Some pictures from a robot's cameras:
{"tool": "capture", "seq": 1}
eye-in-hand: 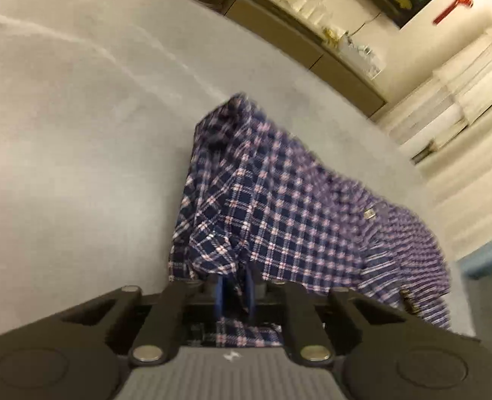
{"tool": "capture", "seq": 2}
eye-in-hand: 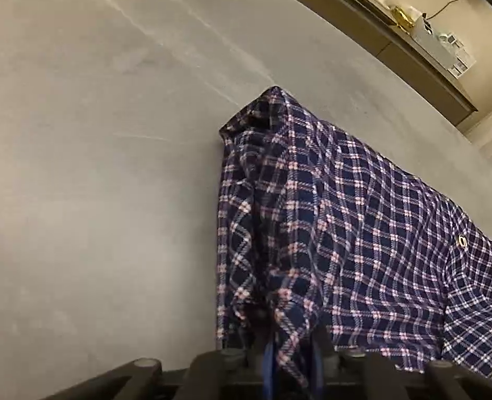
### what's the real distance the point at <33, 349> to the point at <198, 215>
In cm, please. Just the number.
9.2

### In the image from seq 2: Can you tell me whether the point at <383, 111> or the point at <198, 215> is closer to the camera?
point at <198, 215>

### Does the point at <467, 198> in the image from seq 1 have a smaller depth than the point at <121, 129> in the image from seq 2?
no

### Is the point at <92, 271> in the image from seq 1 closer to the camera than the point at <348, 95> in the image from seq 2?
yes

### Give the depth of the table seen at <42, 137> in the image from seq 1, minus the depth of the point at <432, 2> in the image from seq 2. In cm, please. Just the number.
-137.8

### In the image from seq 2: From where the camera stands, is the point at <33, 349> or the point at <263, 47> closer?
point at <33, 349>

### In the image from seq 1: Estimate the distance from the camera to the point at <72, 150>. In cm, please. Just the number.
13.6

